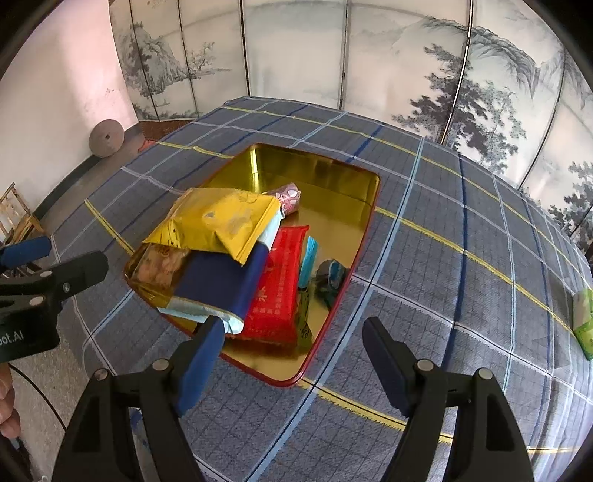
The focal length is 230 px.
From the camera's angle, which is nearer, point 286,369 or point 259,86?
point 286,369

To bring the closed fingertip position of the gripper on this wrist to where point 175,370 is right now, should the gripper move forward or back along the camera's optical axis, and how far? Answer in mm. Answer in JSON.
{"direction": "back", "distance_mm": 63}

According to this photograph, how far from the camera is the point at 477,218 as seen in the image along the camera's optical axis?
271 millimetres

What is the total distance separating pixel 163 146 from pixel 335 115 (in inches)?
16.17

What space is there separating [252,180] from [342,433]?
12.16 inches

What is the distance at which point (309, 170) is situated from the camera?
0.911 feet

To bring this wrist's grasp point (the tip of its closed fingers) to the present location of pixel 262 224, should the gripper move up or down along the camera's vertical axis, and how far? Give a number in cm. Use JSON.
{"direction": "up", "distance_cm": 6.0}

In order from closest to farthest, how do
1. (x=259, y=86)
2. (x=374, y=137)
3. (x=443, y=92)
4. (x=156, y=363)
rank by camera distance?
(x=156, y=363) < (x=374, y=137) < (x=443, y=92) < (x=259, y=86)

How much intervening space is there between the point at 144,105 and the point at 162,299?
212.4 centimetres

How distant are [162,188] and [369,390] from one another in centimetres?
37.6

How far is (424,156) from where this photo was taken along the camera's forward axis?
37.2cm

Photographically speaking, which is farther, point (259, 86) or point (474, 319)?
point (259, 86)

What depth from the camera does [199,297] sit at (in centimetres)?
13.7

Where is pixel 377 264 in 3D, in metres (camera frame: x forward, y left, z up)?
(0.223, -0.088, -0.009)

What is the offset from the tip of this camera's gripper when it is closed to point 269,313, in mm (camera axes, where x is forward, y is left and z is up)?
(22, 17, -2)

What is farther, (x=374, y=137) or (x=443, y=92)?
(x=443, y=92)

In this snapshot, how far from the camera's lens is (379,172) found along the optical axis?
324 millimetres

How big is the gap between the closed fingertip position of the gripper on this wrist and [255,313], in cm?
3.5

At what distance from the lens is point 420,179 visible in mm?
321

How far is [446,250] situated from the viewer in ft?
0.769

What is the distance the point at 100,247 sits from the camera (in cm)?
24.0

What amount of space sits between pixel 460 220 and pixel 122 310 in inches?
17.76

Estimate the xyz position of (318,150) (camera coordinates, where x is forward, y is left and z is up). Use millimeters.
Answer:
(356, -44, 179)

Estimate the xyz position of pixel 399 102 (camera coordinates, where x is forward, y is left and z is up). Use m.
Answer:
(0.717, -0.448, 0.646)

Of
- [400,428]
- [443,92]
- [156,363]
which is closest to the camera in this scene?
[156,363]

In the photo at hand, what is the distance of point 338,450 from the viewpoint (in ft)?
0.408

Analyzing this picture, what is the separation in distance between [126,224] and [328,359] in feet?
1.027
